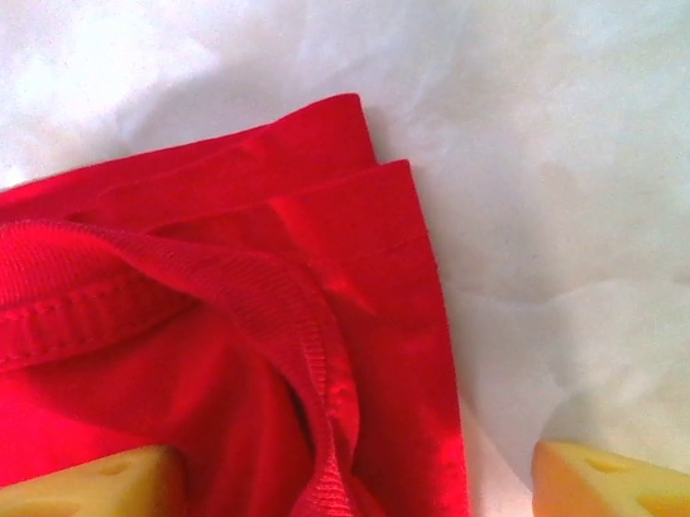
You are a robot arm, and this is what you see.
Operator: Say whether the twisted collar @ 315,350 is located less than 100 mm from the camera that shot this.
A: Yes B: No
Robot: A
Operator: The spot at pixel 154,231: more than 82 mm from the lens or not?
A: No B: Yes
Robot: B
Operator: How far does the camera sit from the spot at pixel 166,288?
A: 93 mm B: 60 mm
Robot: A
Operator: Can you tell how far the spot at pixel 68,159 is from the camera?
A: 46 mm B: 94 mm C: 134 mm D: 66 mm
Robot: C
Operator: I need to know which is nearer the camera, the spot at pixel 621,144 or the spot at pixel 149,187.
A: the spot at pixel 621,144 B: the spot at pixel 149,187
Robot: A
